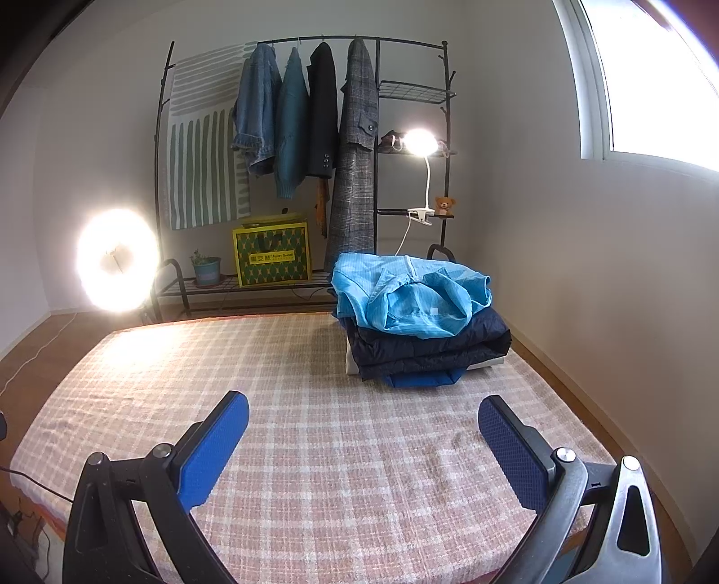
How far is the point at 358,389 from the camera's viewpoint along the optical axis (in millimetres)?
463

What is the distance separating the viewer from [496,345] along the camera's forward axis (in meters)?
0.431

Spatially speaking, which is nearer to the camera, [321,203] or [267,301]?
[321,203]

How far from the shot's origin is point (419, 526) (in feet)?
0.763

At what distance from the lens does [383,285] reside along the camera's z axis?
1.643ft

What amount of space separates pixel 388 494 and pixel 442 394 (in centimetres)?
22.0

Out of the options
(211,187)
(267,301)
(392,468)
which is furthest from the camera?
(267,301)

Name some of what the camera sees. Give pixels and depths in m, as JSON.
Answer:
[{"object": "plaid bed cover", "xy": [315, 404], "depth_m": 0.425}]

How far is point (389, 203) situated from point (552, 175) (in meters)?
0.857

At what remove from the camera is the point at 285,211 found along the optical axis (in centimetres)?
122.4

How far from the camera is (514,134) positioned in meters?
1.032

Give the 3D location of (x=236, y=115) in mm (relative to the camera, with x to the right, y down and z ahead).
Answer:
(-459, -718, 746)

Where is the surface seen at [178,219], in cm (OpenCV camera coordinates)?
(-86.6, -43.6, 104.7)

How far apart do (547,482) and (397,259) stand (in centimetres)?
58.5

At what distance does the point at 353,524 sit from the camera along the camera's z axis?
0.239 metres

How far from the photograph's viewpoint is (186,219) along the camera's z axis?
105.9cm

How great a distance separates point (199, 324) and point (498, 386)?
757 millimetres

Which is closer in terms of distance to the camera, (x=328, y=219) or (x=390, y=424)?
(x=390, y=424)
